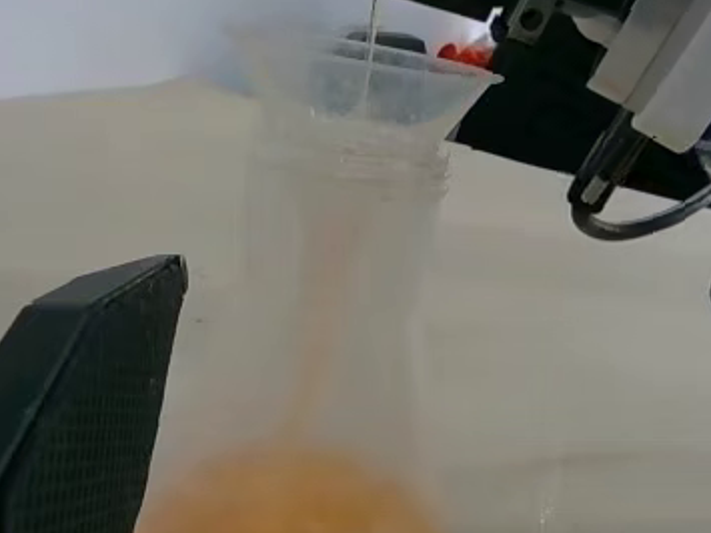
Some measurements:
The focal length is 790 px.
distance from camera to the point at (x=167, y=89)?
About 862 mm from the camera.
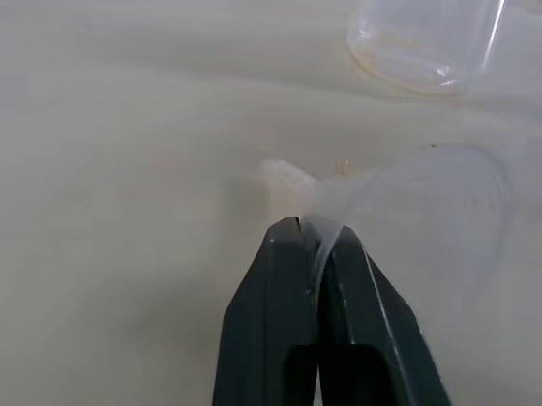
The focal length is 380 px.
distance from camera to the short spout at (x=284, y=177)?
About 128 mm from the camera.
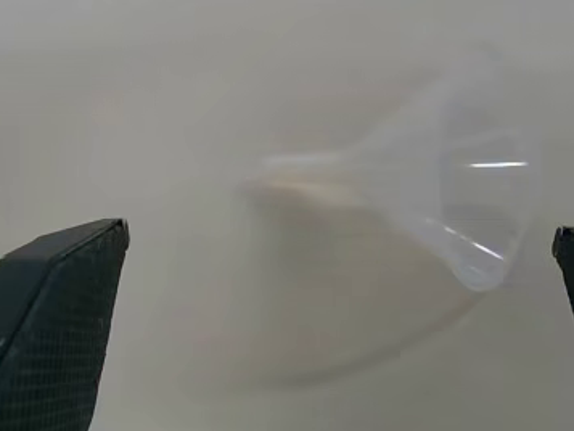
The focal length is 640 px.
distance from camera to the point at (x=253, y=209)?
About 189 mm from the camera.
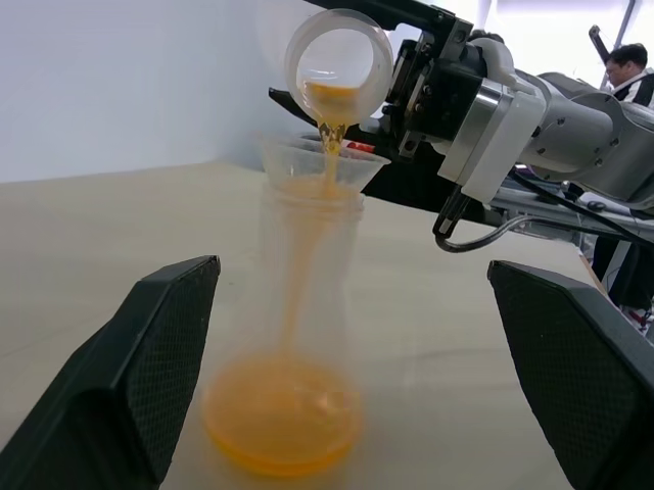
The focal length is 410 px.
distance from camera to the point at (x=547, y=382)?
About 76 mm from the camera.
